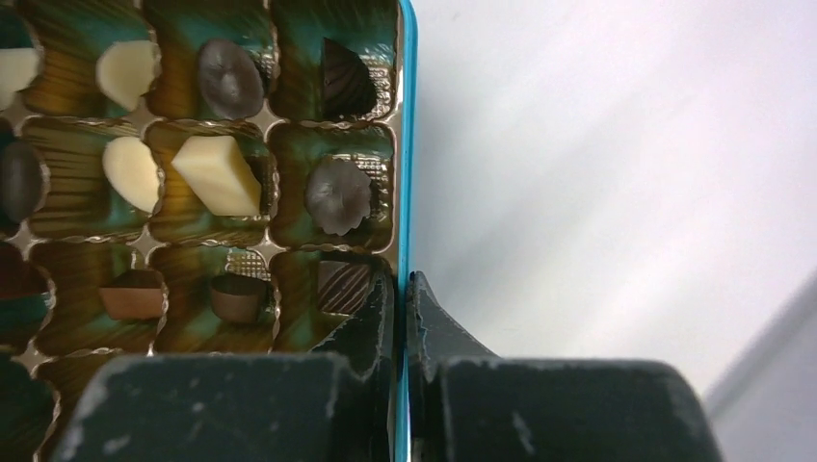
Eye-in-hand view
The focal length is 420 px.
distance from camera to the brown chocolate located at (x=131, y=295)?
17.6cm.
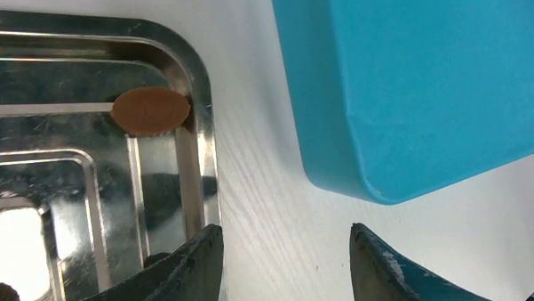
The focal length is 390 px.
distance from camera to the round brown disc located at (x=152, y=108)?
19.5cm.
